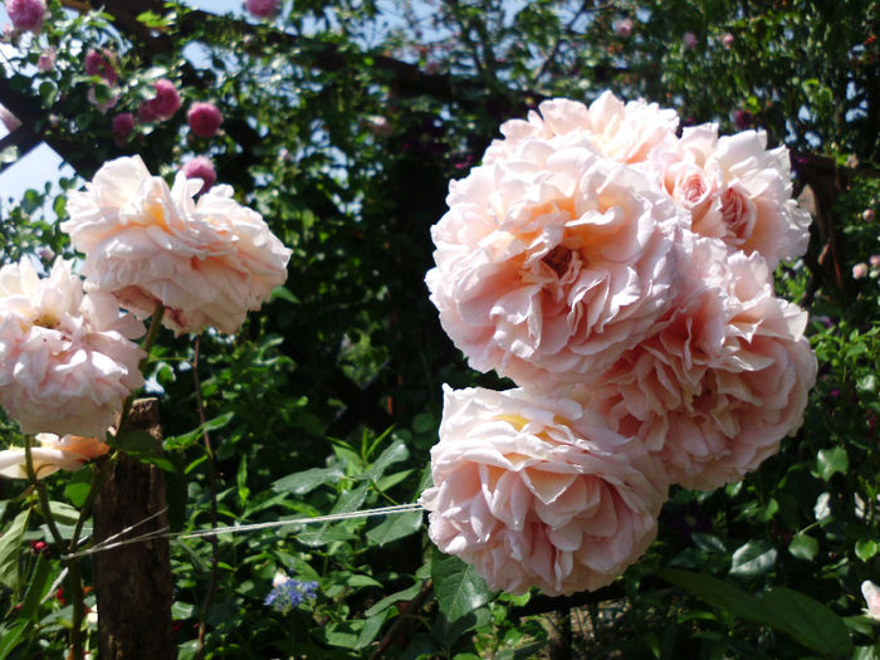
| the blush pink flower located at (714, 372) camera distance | 47.0 cm |
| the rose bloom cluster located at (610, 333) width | 19.9 cm |
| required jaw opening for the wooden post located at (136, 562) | 4.2 cm |
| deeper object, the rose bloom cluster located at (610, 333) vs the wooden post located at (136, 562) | the wooden post |
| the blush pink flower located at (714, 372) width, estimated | 9.6 cm |
